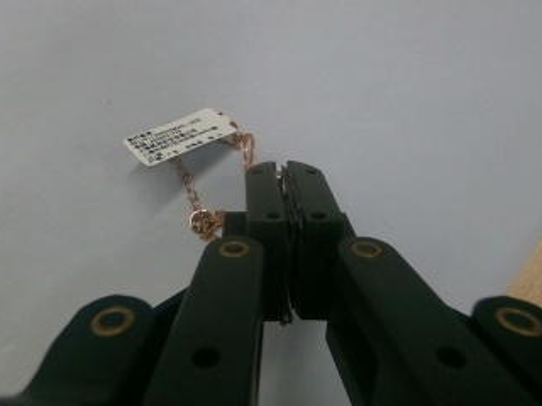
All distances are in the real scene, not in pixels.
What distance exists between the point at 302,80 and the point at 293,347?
0.085 m

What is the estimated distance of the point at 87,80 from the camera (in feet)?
0.378

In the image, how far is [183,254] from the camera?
107mm

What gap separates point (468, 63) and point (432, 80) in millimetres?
16

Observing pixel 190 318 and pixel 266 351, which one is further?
pixel 266 351

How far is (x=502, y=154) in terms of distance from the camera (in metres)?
0.126

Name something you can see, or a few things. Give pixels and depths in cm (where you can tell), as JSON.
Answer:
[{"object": "white paper tag", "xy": [178, 136], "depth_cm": 10.7}, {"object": "thin rose-gold chain", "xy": [195, 188]}]

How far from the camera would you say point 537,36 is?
138mm

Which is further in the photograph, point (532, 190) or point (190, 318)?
point (532, 190)

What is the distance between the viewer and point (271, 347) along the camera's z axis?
0.104 m

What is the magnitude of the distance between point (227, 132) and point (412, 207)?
0.206 feet

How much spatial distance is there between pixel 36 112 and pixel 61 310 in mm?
61

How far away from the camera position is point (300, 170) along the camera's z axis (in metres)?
0.103

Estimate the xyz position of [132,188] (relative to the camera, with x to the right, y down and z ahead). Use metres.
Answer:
(-0.042, -0.004, 0.110)

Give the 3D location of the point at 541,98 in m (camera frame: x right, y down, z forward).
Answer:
(0.095, -0.037, 0.132)

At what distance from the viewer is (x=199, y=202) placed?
111 mm

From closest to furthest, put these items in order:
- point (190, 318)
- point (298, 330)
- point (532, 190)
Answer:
point (190, 318)
point (298, 330)
point (532, 190)

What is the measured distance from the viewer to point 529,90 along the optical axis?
0.132 metres
